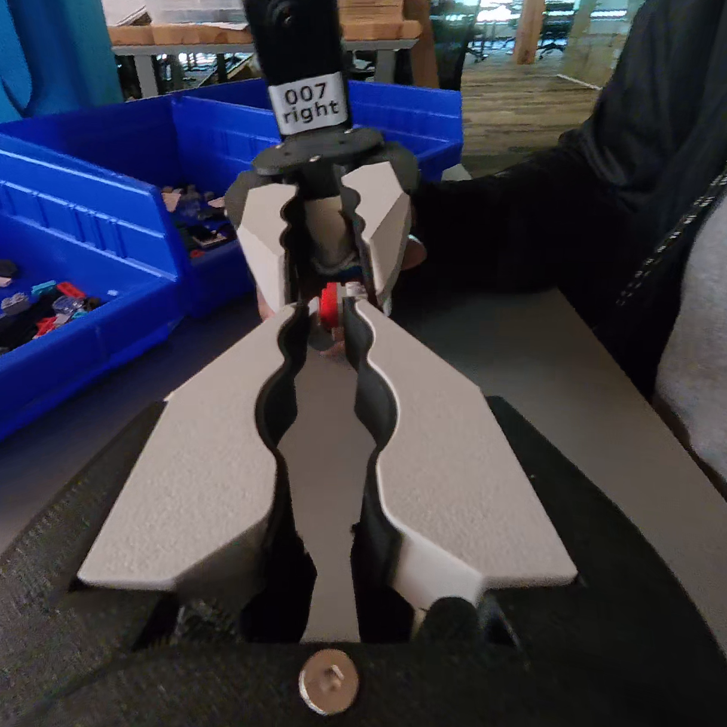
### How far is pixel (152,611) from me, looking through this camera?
6 cm

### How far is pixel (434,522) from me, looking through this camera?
7 cm

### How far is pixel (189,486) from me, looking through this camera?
8 cm

